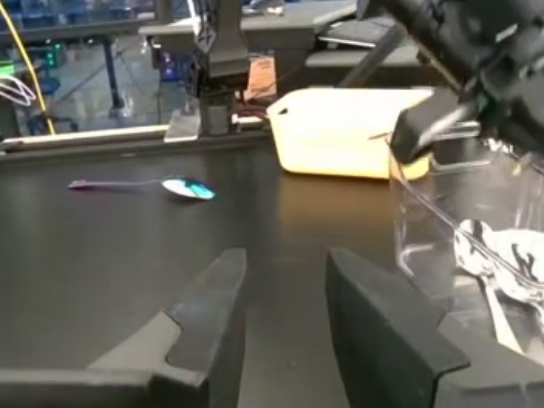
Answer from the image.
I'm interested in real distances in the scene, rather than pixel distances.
- What is the distance between the spot at pixel (475, 25) and the spot at pixel (419, 40), measured point to point?
- About 0.043 m apart.
- What is the distance between the spot at pixel (254, 396) and the spot at pixel (447, 333), measured point to point?
- About 0.255 m apart.
- What is the distance between the spot at pixel (215, 288) and the spot at pixel (377, 340), measured point to point?
- About 0.027 m apart.
